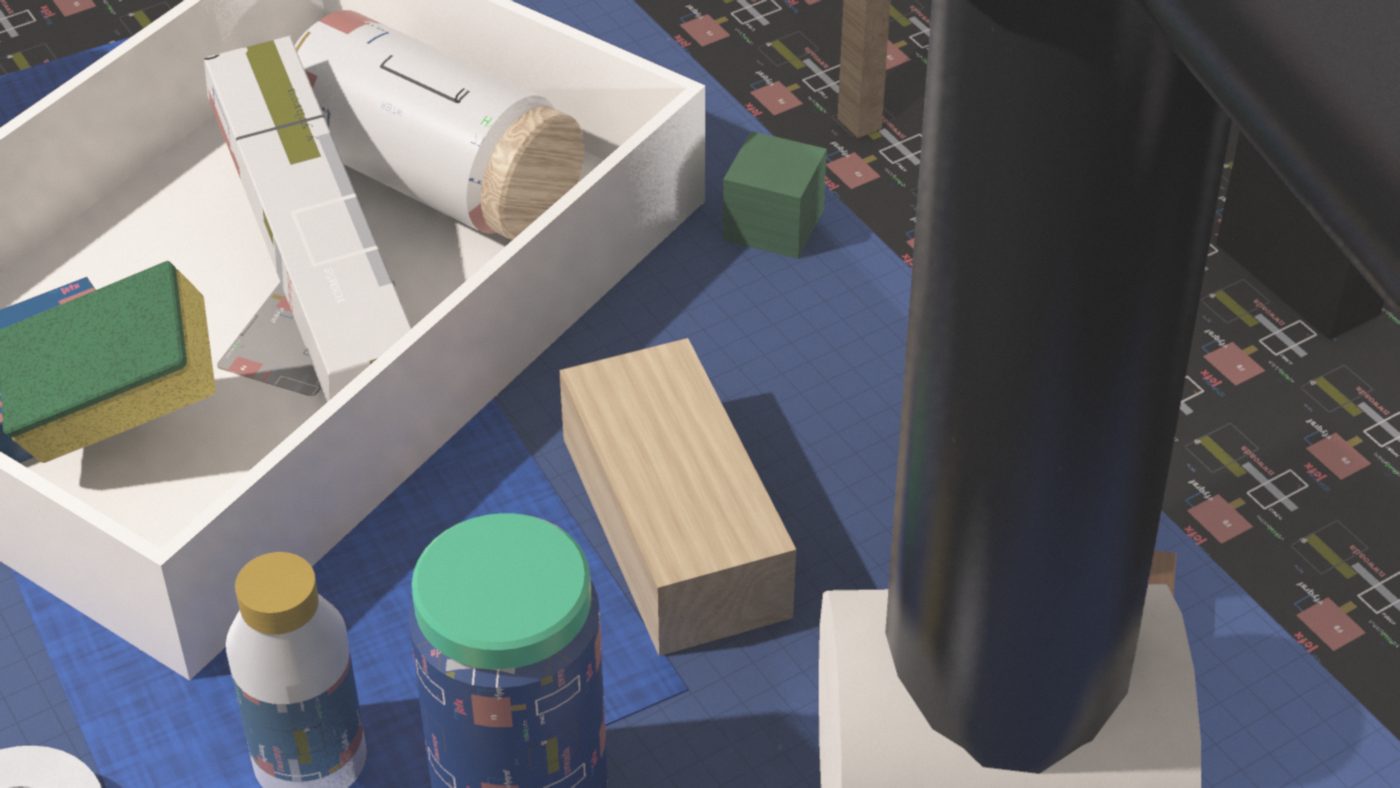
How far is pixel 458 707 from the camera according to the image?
0.86m

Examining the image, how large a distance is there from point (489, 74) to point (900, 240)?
1453mm

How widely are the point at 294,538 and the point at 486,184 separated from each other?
218 millimetres

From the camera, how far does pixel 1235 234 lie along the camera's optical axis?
254.7 centimetres

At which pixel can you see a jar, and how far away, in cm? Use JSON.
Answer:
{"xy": [439, 125], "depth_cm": 115.4}

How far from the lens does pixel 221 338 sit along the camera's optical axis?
1143mm

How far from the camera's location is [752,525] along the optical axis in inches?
39.43

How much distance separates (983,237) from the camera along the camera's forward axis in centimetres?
60.0

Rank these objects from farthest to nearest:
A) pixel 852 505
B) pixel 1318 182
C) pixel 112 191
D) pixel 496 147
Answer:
pixel 112 191, pixel 496 147, pixel 852 505, pixel 1318 182

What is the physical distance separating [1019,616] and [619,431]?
0.38 meters

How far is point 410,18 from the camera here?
126.3 centimetres

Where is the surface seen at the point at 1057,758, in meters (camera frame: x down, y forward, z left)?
(0.112, 0.727, -0.110)

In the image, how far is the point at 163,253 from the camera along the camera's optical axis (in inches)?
46.70

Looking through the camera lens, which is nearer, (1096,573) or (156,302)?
(1096,573)

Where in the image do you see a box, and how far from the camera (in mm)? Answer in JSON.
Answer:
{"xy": [306, 210], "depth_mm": 1116}

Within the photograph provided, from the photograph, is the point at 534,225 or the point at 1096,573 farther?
the point at 534,225

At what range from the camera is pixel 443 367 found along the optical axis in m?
1.07

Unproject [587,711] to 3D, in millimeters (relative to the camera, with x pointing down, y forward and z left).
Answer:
(119, 881, 42)

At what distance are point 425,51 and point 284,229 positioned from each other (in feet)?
0.44
